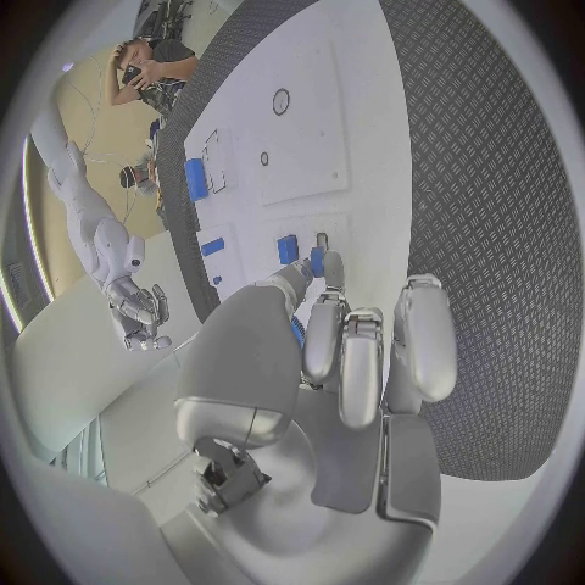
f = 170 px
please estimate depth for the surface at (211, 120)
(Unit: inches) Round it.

8 inches

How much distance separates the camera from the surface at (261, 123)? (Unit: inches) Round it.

6 inches

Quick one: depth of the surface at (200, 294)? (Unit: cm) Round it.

49 centimeters

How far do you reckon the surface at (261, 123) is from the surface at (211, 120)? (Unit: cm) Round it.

13 centimeters

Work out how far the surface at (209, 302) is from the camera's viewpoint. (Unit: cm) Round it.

46 centimeters

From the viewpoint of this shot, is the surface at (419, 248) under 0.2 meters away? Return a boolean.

true

